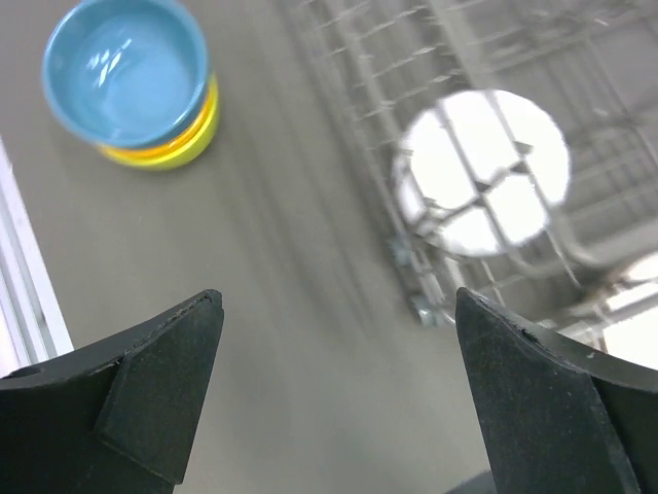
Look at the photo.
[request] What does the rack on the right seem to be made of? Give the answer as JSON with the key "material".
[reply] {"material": "metal wire"}
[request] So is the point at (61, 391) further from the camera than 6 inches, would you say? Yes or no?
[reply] No
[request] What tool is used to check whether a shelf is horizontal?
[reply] A spirit level
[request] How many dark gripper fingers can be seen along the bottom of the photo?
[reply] Two fingers
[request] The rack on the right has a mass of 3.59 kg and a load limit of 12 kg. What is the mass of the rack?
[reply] 3.59 kg
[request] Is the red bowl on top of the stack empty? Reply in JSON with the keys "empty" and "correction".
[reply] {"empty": true, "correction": "The bowl on top of the stack is blue, not red."}
